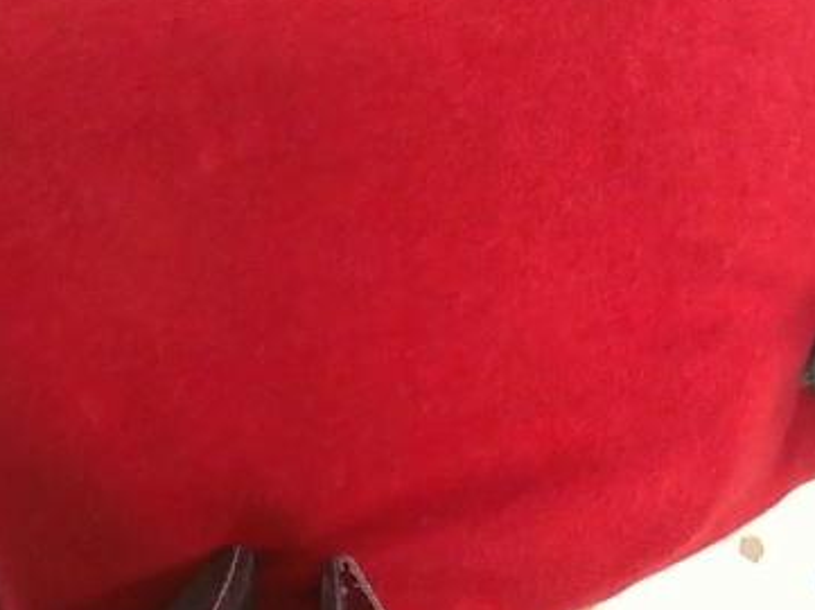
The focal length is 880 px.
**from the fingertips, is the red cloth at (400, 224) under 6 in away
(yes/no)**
yes

